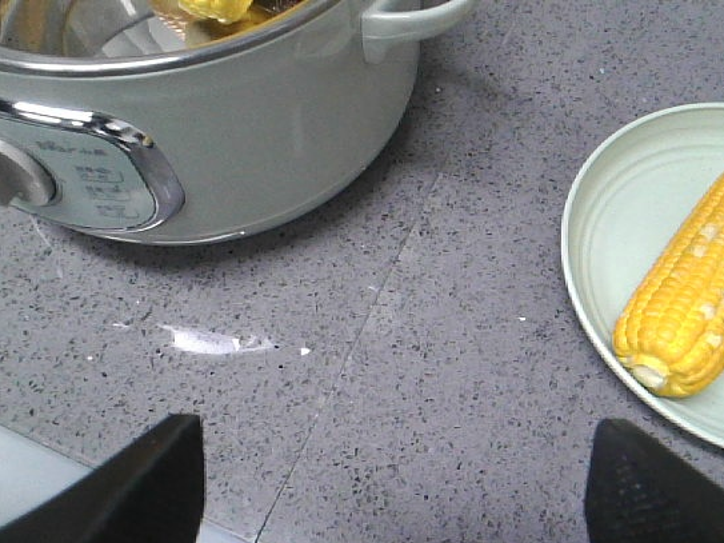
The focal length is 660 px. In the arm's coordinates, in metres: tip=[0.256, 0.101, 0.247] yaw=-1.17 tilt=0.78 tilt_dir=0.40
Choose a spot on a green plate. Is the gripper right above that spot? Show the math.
Green plate: pixel (640, 183)
Spot straight below the gripper: (395, 537)
Error right in the image ≈ 0.129 m
Error up in the image ≈ 0.184 m
Image right, in the arm's axes = (cos(yaw), sin(yaw)) = (cos(-1.17), sin(-1.17)) = (0.390, -0.921)
Image up, in the arm's axes = (-sin(yaw), cos(yaw)) = (0.921, 0.390)
Move = error right × image right + error up × image up = 0.129 × (0.390, -0.921) + 0.184 × (0.921, 0.390) = (0.220, -0.047) m
Target = tip + move = (0.256, 0.101) + (0.220, -0.047) = (0.476, 0.054) m
Length of the move = √(0.220² + (-0.047)²) = 0.225 m
Lined up (within 0.02 m)? 0.225 ≥ 0.02, so no
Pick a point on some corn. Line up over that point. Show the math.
Corn: pixel (679, 330)
Spot straight below the gripper: (395, 537)
Error right in the image ≈ 0.118 m
Error up in the image ≈ 0.082 m
Image right, in the arm's axes = (cos(yaw), sin(yaw)) = (cos(-1.17), sin(-1.17)) = (0.390, -0.921)
Image up, in the arm's axes = (-sin(yaw), cos(yaw)) = (0.921, 0.390)
Move = error right × image right + error up × image up = 0.118 × (0.390, -0.921) + 0.082 × (0.921, 0.390) = (0.122, -0.077) m
Target = tip + move = (0.256, 0.101) + (0.122, -0.077) = (0.378, 0.024) m
Length of the move = √(0.122² + (-0.077)²) = 0.144 m
Already lined up (within 0.02 m)? 0.144 ≥ 0.02, so no
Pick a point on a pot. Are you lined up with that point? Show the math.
Pot: pixel (134, 123)
Spot straight below the gripper: (395, 537)
Error right in the image ≈ -0.101 m
Error up in the image ≈ 0.135 m
Image right, in the arm's axes = (cos(yaw), sin(yaw)) = (cos(-1.17), sin(-1.17)) = (0.390, -0.921)
Image up, in the arm's axes = (-sin(yaw), cos(yaw)) = (0.921, 0.390)
Move = error right × image right + error up × image up = -0.101 × (0.390, -0.921) + 0.135 × (0.921, 0.390) = (0.085, 0.146) m
Target = tip + move = (0.256, 0.101) + (0.085, 0.146) = (0.341, 0.247) m
Length of the move = √(0.085² + 0.146²) = 0.169 m
Lined up (within 0.02 m)? 0.169 ≥ 0.02, so no
